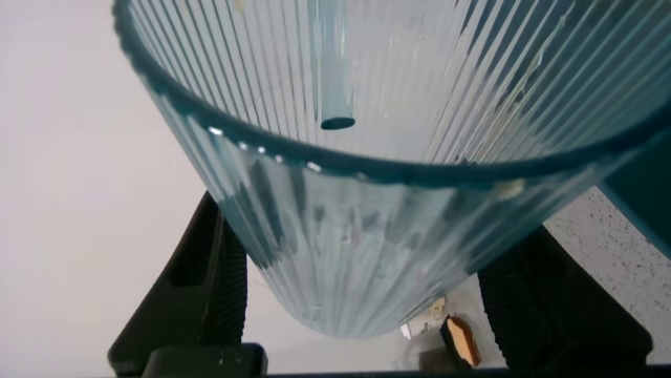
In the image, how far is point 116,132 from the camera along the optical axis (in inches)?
18.98

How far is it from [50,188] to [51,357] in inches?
21.28

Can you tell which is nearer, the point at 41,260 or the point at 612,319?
the point at 612,319

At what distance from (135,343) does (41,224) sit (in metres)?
0.66

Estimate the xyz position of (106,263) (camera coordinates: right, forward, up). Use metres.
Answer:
(-0.418, 0.631, -0.141)

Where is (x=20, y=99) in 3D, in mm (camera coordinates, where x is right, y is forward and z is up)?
(-399, 434, 114)

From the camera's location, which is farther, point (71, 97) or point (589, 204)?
point (71, 97)

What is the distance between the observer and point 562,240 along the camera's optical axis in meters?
0.33

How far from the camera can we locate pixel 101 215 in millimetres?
565

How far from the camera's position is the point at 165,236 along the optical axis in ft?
2.00

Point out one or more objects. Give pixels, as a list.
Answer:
- cup [379, 200]

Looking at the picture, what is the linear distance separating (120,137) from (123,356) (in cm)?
50.7

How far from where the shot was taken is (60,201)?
537 millimetres

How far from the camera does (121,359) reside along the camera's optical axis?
64 mm

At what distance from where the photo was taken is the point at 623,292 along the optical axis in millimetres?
271

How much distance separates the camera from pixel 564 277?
7.6cm

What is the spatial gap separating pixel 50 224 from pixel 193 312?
65.8cm

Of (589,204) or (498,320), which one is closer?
(498,320)
